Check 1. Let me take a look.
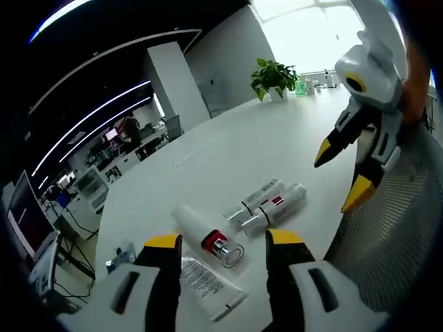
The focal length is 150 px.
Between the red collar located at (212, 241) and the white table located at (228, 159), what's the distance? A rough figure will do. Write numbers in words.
Thirty centimetres.

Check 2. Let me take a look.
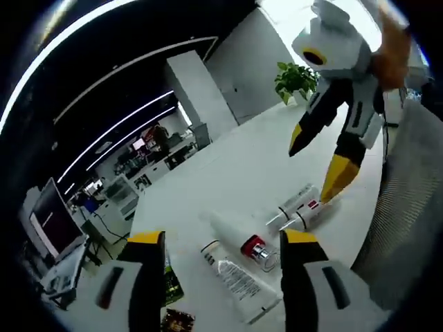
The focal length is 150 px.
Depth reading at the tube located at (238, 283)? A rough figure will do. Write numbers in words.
Sixteen centimetres.

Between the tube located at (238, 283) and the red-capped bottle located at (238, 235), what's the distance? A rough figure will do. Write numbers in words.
Eight centimetres.

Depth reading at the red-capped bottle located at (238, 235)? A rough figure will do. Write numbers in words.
Twenty-two centimetres.

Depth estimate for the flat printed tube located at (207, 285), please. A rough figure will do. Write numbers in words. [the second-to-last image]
Fifteen centimetres.

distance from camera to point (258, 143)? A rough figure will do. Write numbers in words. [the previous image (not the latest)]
Forty-eight centimetres.

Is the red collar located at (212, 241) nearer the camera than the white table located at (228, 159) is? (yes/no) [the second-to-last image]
Yes.

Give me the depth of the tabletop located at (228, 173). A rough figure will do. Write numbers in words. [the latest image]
Fifty-three centimetres.

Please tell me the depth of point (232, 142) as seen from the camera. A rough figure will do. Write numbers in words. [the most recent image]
Ninety-one centimetres.

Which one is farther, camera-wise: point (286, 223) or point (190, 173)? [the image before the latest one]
Point (190, 173).

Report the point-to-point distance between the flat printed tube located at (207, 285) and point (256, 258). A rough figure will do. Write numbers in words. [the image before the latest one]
Eight centimetres.

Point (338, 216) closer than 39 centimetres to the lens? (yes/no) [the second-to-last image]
Yes.

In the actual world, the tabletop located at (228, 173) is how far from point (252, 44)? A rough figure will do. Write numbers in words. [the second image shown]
Two hundred eighty-eight centimetres.

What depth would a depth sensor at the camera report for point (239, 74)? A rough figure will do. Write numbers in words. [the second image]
Two hundred eighty-two centimetres.

